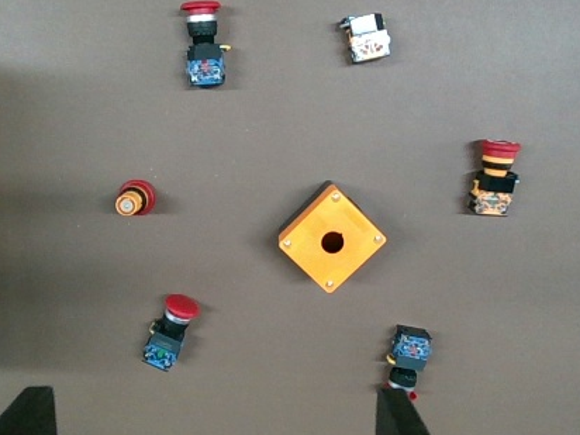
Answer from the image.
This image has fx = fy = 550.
Estimate depth: the spot at column 130, row 206.
~52.5 cm

The spot at column 99, row 48 is how far from the camera?
~53.3 cm

How do the spot at column 69, row 44 and the spot at column 368, row 399 compare, which is closer to the camera?
the spot at column 69, row 44

I'm wondering how far the spot at column 99, row 48 is from the spot at column 559, row 251.
~52.3 cm

Based on this photo, what's the distance between the spot at column 69, row 44 and the spot at column 368, row 399?
~49.9 cm

What's the z-distance of the spot at column 487, row 131 from the camera?
~56.5 cm

how far the spot at column 130, row 206 from the spot at column 487, row 131
~36.7 cm

Estimate the camera's range to the spot at column 496, row 6.
~53.9 cm

